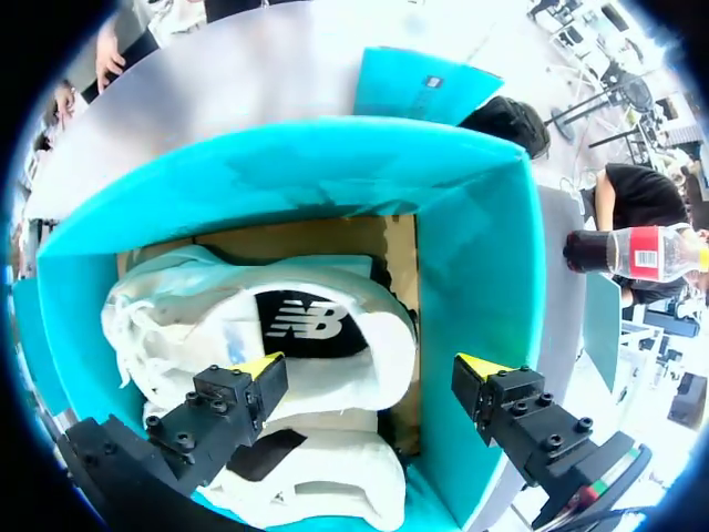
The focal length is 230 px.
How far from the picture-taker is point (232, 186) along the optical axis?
94 mm

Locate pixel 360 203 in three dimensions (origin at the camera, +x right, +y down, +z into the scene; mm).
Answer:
(-7, -48, 156)

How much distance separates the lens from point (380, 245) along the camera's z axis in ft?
0.665

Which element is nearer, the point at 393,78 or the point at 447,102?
the point at 393,78

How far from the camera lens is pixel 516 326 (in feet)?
0.297

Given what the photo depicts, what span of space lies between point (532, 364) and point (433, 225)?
0.401 ft

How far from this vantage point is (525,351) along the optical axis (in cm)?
8.3

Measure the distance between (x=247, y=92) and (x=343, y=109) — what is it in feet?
1.085

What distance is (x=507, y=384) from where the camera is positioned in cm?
6.5

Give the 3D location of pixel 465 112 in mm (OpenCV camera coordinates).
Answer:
(354, -596, 666)

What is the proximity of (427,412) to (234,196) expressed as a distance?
0.817 ft

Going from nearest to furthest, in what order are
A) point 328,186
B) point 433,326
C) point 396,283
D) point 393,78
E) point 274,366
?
1. point 274,366
2. point 328,186
3. point 433,326
4. point 396,283
5. point 393,78

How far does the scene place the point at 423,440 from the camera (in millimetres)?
213

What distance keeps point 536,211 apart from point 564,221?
0.919ft

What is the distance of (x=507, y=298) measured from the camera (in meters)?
0.096

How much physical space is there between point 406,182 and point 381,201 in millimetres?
36

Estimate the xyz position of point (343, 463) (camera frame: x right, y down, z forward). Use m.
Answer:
(-0.018, 0.132, 0.121)

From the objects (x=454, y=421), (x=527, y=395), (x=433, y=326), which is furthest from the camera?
(x=433, y=326)

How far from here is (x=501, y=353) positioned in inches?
3.99

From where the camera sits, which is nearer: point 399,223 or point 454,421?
point 454,421

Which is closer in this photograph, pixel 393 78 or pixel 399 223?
pixel 399 223

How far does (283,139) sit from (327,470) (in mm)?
189

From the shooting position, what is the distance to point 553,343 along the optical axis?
0.837 ft
